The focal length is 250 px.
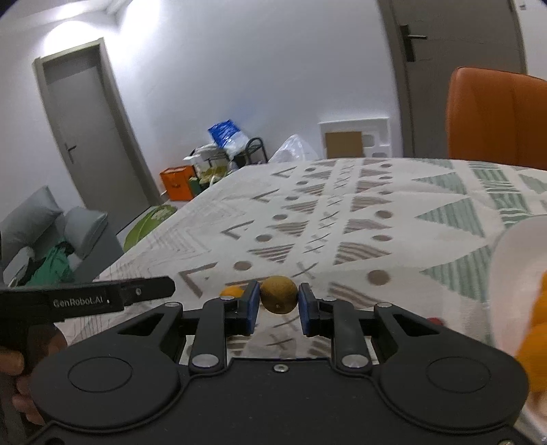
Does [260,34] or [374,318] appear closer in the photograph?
[374,318]

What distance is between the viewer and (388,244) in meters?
0.220

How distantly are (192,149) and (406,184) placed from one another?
2.239 m

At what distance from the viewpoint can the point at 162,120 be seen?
2159 millimetres

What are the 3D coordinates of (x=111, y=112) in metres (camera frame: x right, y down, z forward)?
(-1.769, -1.191, 2.043)

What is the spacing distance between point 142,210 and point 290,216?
9.013 feet

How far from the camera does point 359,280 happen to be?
0.198 metres

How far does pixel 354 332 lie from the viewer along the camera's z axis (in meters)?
0.071

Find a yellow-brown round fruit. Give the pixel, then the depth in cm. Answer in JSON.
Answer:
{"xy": [279, 294], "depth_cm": 12.5}

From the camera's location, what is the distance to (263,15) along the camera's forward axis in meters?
1.255

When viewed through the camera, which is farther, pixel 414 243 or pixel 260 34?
pixel 260 34

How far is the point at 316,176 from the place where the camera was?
1.293ft

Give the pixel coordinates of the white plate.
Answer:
(513, 267)

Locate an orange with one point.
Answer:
[231,292]

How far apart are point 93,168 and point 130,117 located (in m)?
0.647

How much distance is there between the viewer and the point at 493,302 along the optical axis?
107 mm

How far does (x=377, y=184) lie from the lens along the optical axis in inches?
12.52

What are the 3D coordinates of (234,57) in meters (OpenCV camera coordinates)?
(-0.339, -1.213, 1.531)

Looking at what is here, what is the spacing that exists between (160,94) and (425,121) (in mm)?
2210

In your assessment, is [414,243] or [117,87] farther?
[117,87]

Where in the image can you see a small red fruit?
(435, 321)
